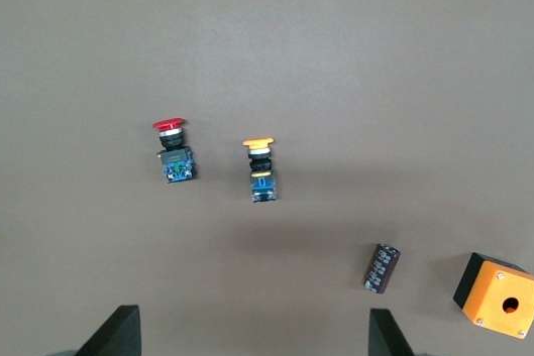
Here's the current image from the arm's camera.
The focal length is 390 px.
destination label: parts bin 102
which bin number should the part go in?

it should go in bin 102.

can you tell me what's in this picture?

two push buttons with red and yellow caps, a dark cylinder and an orange and black box lie on a plain grey surface, with dark gripper fingers at the bottom edge.

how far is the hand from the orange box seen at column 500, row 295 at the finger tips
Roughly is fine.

Roughly 0.44 meters

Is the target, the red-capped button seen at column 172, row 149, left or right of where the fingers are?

Left

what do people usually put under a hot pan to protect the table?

a trivet

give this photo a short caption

electrical parts on a grey surface

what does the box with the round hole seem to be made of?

plastic

